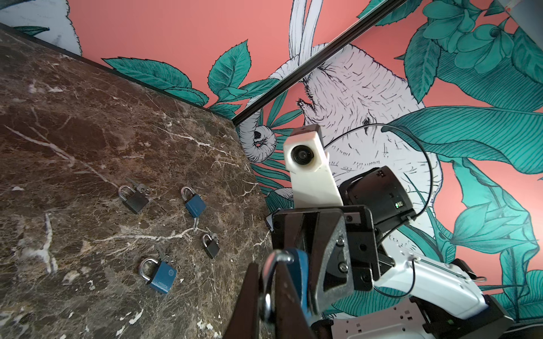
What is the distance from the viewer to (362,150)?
2.367ft

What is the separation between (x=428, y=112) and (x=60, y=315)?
3.103 feet

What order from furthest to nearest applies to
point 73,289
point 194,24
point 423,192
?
point 423,192 → point 194,24 → point 73,289

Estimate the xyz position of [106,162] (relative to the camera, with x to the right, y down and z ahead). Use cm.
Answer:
(-28.4, -0.2, 34.0)

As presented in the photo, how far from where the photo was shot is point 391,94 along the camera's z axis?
2.255 feet

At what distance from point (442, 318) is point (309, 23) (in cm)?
76.6

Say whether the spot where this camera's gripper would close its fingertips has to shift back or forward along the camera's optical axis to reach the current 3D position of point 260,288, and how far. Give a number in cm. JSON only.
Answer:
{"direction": "back", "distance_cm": 1.8}

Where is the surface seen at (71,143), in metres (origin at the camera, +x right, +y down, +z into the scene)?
(-0.313, -0.030, 0.307)

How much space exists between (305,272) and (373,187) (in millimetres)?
166

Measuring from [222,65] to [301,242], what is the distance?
2.008 feet

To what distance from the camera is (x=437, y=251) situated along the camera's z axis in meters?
0.624

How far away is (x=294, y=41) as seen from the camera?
2.211 feet

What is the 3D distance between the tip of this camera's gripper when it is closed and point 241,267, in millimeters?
468

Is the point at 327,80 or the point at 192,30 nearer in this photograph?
the point at 192,30

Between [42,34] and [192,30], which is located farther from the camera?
[192,30]

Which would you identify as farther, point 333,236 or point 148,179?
point 148,179

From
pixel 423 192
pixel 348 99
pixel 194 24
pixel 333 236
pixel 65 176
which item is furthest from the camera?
pixel 348 99

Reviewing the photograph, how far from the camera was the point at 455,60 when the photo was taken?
2.016 ft

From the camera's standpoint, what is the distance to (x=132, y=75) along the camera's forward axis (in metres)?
0.509

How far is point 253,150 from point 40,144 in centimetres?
69.6

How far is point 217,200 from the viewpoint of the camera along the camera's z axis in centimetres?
54.4

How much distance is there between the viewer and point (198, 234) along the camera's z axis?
0.439 metres

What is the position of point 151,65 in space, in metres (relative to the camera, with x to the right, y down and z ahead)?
(-0.308, -0.246, 0.512)

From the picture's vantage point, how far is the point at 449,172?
2.010ft

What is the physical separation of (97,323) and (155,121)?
0.381 metres

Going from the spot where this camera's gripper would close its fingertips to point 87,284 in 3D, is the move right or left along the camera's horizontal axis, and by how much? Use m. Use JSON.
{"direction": "left", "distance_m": 0.234}

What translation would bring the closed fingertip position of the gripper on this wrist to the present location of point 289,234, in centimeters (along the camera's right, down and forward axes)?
(2.2, 0.7, 7.2)
